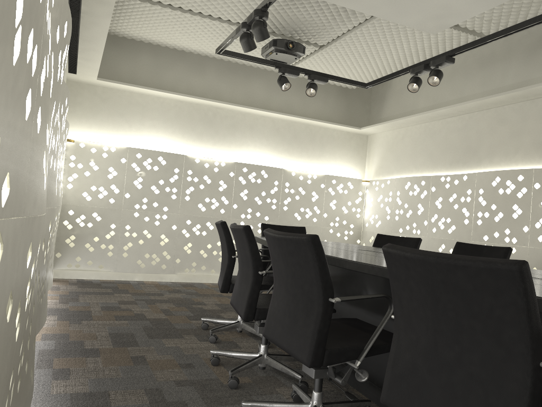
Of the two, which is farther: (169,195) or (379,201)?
(379,201)

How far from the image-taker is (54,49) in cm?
127

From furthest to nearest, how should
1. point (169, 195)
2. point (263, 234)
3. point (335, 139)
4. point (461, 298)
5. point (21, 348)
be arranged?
point (335, 139), point (169, 195), point (263, 234), point (21, 348), point (461, 298)

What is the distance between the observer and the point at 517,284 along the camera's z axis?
0.97m

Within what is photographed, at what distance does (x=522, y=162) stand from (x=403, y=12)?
1.96 m

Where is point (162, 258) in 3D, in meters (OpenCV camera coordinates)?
(-1.17, 0.59, 5.03)

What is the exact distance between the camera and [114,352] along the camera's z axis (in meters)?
2.54

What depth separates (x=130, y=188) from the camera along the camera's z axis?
16.1 feet

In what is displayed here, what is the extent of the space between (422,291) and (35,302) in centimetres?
129

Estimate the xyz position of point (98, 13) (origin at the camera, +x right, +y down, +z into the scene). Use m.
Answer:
(-1.12, -1.23, 3.05)

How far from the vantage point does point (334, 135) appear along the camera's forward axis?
238 inches

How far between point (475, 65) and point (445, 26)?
1842 mm

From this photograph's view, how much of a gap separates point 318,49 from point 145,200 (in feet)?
7.90

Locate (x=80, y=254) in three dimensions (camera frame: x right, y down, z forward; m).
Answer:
(-1.92, 0.51, 4.73)

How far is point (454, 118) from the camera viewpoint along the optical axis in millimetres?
4859

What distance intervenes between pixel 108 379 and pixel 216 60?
4.10m

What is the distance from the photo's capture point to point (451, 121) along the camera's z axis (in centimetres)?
489

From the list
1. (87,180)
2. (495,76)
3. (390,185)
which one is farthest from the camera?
(390,185)

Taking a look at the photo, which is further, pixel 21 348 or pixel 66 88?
pixel 66 88

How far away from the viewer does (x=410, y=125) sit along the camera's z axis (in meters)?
5.43

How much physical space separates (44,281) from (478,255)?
264cm

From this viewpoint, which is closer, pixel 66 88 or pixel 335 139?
pixel 66 88

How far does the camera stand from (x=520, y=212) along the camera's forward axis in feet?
13.3
